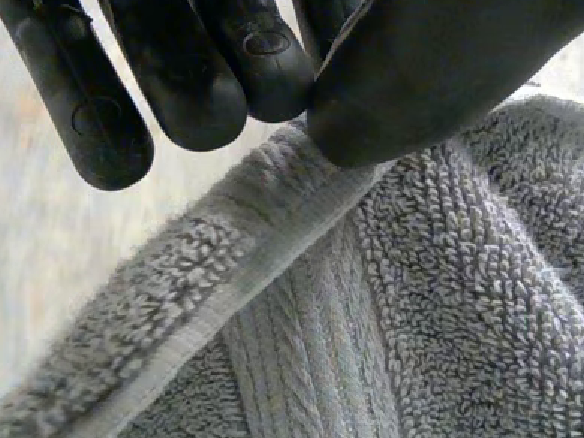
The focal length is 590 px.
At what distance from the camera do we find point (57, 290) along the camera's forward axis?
53.3cm

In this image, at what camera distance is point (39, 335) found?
0.527m

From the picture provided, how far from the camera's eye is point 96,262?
0.550 meters

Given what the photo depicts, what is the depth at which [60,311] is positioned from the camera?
1.758ft

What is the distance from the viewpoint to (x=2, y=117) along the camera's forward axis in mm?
504

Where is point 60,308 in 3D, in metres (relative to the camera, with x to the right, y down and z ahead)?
(-0.210, 0.081, 0.536)

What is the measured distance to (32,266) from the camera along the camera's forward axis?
521 millimetres

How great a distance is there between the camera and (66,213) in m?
0.534

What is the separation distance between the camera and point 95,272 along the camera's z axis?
1.803 ft

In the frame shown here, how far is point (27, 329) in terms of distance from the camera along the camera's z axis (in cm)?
52.2
